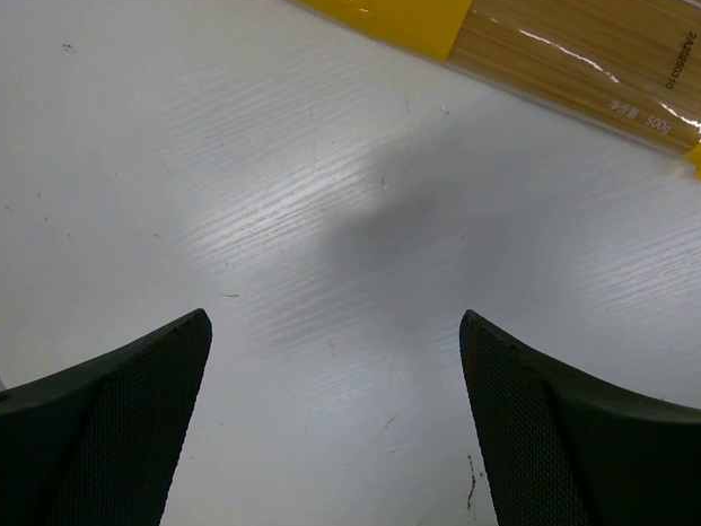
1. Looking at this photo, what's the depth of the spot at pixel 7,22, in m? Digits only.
0.251
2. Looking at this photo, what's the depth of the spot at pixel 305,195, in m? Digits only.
0.257
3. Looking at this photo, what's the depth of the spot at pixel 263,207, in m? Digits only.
0.260
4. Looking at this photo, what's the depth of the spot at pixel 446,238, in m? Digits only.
0.255
